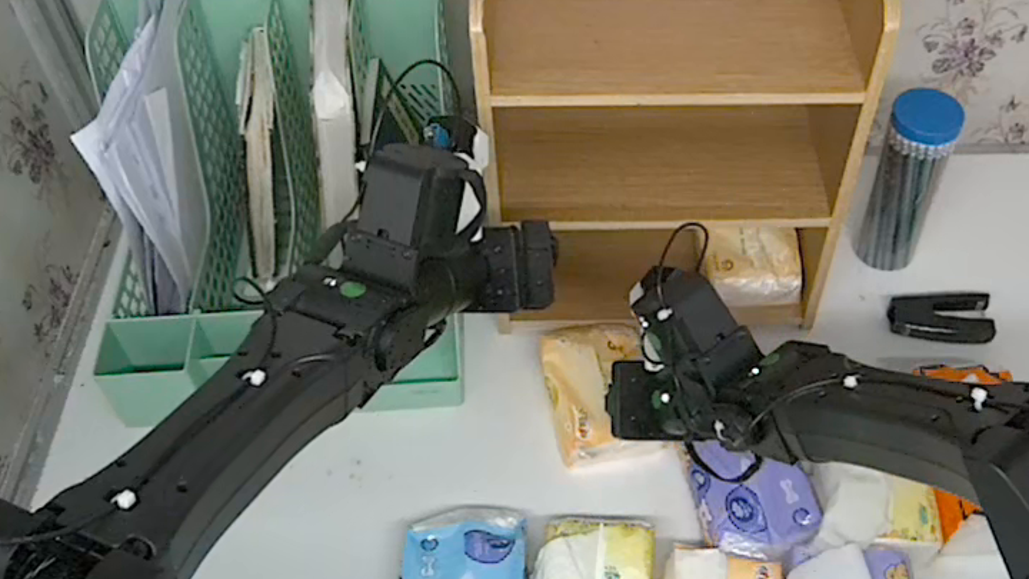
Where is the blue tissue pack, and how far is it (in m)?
(460, 558), 0.861 m
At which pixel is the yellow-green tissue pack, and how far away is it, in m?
(588, 573), 0.848 m
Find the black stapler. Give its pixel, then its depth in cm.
(939, 315), 106.4 cm
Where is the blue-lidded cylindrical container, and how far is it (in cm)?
(925, 126), 99.0 cm
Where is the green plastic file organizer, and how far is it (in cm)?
(240, 119), 96.1 cm
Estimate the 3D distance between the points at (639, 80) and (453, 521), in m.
0.408
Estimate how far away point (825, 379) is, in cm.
68.2
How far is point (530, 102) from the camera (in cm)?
83.2
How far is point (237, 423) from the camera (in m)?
0.523
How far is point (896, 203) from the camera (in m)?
1.048
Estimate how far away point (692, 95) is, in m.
0.836
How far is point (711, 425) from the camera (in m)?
0.735
